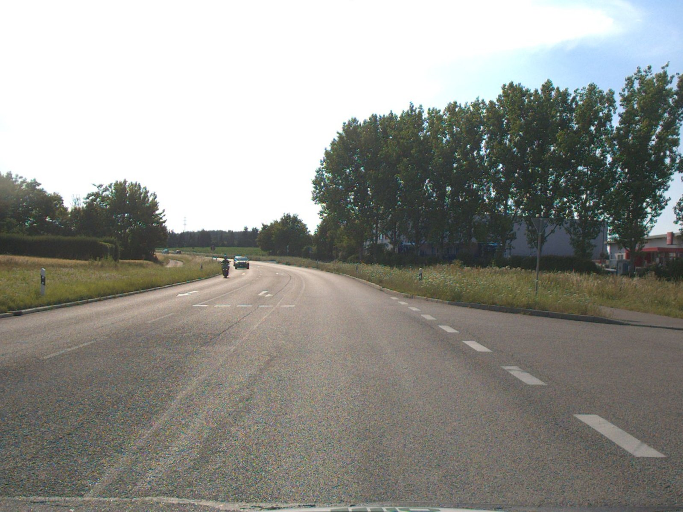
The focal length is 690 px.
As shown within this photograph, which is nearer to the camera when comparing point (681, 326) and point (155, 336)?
point (155, 336)

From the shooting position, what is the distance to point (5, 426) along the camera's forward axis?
6.39m

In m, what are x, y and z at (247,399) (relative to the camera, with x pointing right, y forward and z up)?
(-1.03, 7.62, -1.51)

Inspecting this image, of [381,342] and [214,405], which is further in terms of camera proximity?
[381,342]

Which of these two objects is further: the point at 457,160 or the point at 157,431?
the point at 457,160

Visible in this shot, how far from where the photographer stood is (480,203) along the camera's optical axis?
248 ft

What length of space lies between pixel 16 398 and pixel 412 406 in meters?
4.33

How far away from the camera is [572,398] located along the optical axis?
7.81 m

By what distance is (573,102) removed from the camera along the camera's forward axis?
6788 cm

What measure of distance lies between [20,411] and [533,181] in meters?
66.0

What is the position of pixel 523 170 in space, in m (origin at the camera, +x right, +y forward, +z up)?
(18.19, 68.56, 8.14)

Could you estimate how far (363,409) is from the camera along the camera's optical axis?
708 cm

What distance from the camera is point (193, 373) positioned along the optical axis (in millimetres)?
9248

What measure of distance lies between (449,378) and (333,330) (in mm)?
6301

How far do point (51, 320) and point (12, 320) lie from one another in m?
0.99

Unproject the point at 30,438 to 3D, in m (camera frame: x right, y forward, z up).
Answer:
(-2.66, 5.93, -1.49)

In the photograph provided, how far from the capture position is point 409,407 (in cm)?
716

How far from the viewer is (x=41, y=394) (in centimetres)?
775

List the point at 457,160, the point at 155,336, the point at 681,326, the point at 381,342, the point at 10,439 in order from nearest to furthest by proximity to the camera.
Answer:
the point at 10,439 → the point at 381,342 → the point at 155,336 → the point at 681,326 → the point at 457,160

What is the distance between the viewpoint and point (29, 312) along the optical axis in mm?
18664

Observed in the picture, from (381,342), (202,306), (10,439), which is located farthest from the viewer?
(202,306)

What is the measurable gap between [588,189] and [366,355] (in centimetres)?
5978

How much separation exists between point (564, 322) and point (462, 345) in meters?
6.04
